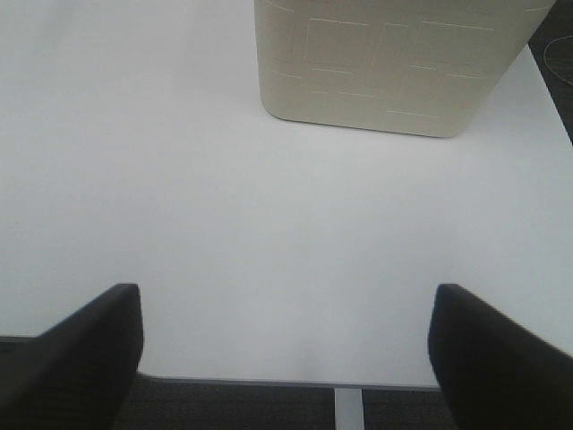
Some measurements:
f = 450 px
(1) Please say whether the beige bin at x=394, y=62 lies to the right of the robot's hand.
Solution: Yes.
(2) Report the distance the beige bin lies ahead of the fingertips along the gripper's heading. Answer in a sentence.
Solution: Ignoring sideways offset, the beige bin is ahead of the fingertips along the gripper's axis by 29.4cm.
